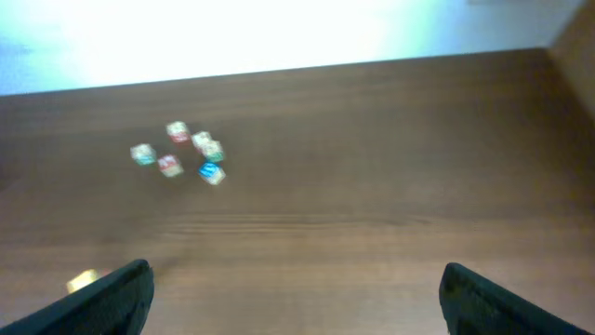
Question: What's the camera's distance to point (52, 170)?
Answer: Approximately 66.7 cm.

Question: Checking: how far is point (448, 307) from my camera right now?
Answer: Approximately 9.0 cm.

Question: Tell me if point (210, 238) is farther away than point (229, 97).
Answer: No.

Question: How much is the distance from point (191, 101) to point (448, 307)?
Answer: Approximately 74.1 cm.

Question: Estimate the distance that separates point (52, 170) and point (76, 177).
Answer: Approximately 6.9 cm.

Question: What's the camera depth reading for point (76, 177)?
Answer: Approximately 65.2 cm.

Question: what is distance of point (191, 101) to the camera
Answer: Approximately 73.8 cm.

